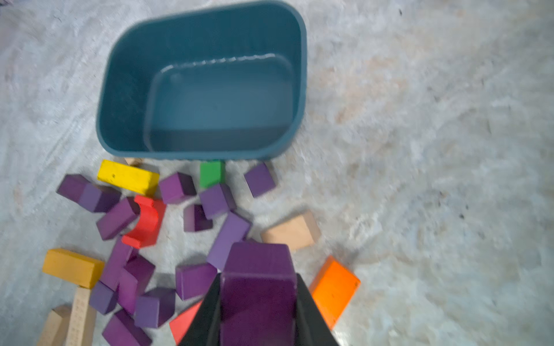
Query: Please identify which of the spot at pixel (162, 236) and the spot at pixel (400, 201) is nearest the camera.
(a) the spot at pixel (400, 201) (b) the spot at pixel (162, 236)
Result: (a) the spot at pixel (400, 201)
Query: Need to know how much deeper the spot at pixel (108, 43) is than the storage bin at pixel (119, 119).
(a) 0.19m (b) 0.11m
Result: (b) 0.11m
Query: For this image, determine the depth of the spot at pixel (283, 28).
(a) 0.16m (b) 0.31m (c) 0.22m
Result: (c) 0.22m
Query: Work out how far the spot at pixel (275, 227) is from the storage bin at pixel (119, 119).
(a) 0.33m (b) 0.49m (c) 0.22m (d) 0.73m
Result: (c) 0.22m
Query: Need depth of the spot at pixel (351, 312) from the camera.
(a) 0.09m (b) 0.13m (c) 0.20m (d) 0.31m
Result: (c) 0.20m
